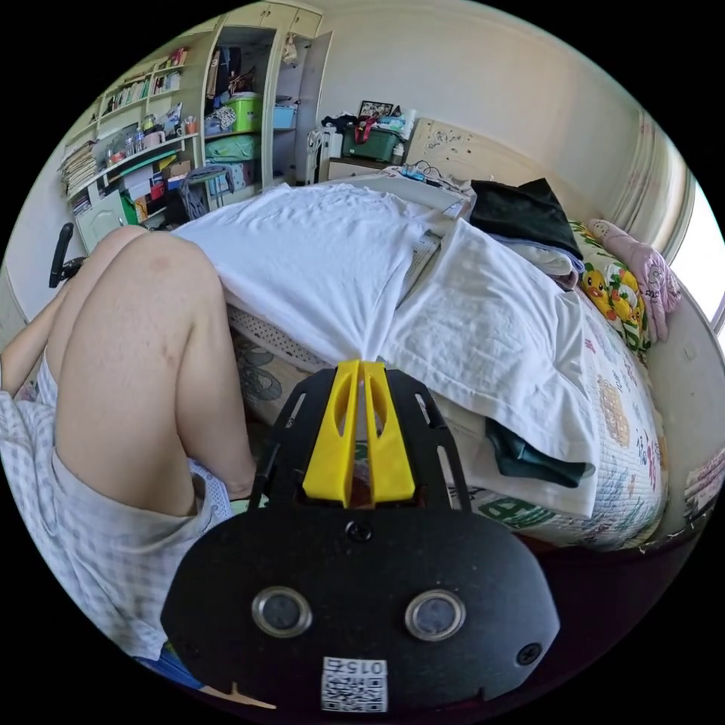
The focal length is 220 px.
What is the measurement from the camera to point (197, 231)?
562mm

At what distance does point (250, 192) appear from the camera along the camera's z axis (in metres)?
2.47

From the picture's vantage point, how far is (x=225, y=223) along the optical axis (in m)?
0.60
